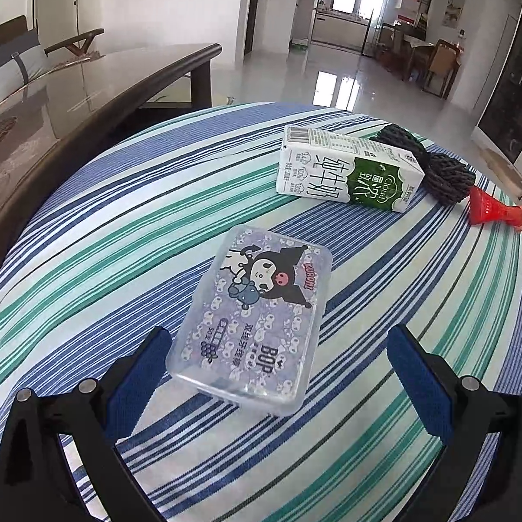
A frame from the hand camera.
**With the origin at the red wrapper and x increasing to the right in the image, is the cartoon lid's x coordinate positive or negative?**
Negative

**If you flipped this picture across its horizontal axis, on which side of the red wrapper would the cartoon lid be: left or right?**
Left

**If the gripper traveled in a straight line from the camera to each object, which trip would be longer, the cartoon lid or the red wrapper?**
The red wrapper

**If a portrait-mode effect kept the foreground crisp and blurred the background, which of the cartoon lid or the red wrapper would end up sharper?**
The cartoon lid

